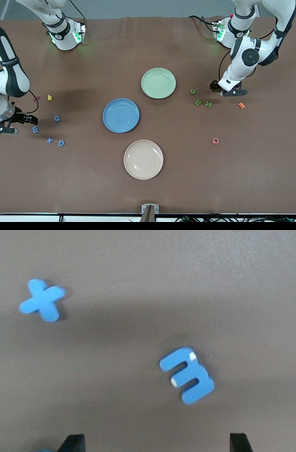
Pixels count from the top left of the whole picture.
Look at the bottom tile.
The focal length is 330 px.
### I'm wondering how far the blue E-shaped letter at (187, 374) is from the spot at pixel (52, 438). Measure in inches. Return JSON.
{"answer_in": 4.3}

### Next, the distance between the spot at pixel (129, 237) and the spot at pixel (22, 406). Measure in inches. Return JSON.
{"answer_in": 5.5}

### What's the 3D distance the spot at pixel (208, 354) to the spot at pixel (231, 286) in inches? Return JSON.
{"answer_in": 1.9}

### distance from camera to the spot at pixel (129, 237) in inches? Return JSON.
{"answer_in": 8.5}

### How far apart, point to point, are the spot at pixel (218, 353) and the spot at pixel (222, 366) in inches? Return JSON.
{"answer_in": 0.4}

### Please tell me the depth of the spot at pixel (218, 353) as seen from the camera. Measure in inches. Return JSON.
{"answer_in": 8.8}

### How far away does the blue E-shaped letter at (187, 374) sit from the point where this was shot in inches? Return JSON.
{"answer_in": 8.8}

